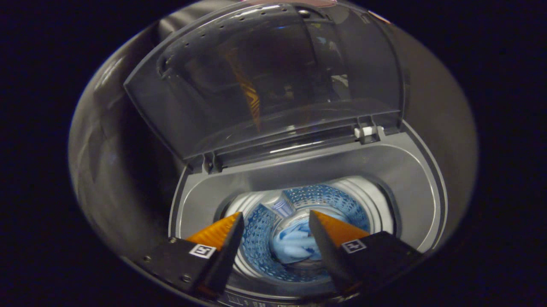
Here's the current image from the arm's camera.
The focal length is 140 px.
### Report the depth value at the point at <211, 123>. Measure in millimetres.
Around 174 mm.

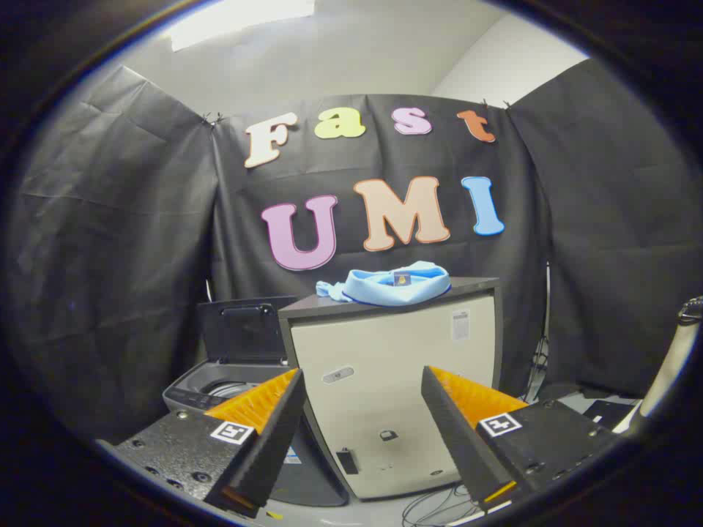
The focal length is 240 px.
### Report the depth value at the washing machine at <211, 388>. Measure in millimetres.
Around 550 mm.

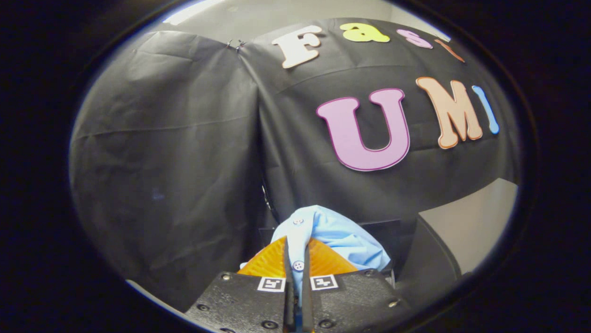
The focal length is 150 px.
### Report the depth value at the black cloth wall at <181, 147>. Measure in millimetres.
Around 348 mm.

